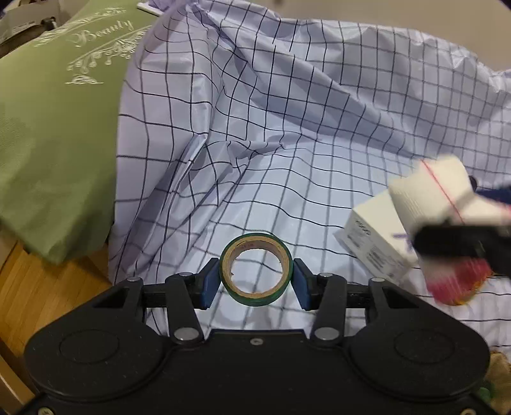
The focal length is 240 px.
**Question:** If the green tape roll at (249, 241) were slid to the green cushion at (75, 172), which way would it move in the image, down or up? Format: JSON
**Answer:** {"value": "up"}

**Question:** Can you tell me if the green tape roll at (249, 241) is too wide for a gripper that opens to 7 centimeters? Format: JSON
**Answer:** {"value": false}

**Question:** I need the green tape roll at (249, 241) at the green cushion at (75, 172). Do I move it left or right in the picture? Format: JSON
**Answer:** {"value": "left"}

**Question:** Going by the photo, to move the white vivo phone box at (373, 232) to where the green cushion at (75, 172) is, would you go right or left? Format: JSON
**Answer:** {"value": "left"}

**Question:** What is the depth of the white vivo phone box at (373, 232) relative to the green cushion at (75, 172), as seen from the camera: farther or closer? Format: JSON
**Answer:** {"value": "farther"}

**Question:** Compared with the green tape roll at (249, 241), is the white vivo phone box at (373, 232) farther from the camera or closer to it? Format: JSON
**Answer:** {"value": "farther"}

